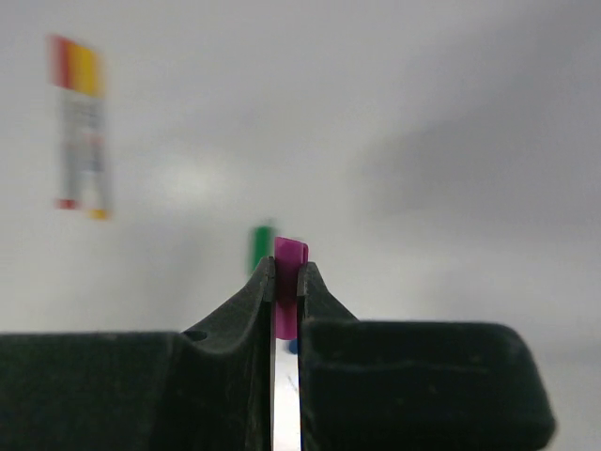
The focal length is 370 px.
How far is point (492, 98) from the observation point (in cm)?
21.1

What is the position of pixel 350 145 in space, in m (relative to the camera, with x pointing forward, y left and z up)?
(0.234, -0.027, 0.049)

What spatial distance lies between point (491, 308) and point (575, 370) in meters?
0.05

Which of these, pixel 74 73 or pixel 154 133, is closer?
pixel 154 133

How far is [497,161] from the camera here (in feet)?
0.69

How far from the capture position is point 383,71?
22.9 centimetres

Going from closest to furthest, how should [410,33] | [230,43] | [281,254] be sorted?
[281,254]
[410,33]
[230,43]

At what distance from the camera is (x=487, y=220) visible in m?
0.21

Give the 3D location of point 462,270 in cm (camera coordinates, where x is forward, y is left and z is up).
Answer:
(21.5, -9.0, -2.8)

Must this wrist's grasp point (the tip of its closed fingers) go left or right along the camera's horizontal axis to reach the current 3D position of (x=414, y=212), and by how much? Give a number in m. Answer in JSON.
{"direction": "right", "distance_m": 0.068}

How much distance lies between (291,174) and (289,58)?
0.255 ft

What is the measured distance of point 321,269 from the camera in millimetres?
238

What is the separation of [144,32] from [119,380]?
314 mm

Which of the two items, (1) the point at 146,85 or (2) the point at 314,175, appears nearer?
(2) the point at 314,175

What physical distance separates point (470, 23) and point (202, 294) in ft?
0.80

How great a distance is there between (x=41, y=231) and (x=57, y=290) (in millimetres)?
52

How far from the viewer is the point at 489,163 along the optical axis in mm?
211

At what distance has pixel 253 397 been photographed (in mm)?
80

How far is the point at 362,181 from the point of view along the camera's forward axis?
23.2 centimetres

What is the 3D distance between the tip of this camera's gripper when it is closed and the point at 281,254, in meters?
0.01

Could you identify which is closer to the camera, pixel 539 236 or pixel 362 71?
pixel 539 236

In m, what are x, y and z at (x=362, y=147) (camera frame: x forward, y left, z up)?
(0.232, -0.034, 0.048)

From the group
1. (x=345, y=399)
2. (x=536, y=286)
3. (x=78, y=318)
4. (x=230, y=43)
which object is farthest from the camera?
(x=78, y=318)

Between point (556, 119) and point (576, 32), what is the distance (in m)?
0.05

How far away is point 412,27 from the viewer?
0.22m

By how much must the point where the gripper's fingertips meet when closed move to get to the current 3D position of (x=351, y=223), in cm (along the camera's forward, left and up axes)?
(8.4, -3.1, 1.7)

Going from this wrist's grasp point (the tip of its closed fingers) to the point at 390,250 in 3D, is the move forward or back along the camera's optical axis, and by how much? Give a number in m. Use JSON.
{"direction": "forward", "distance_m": 0.077}
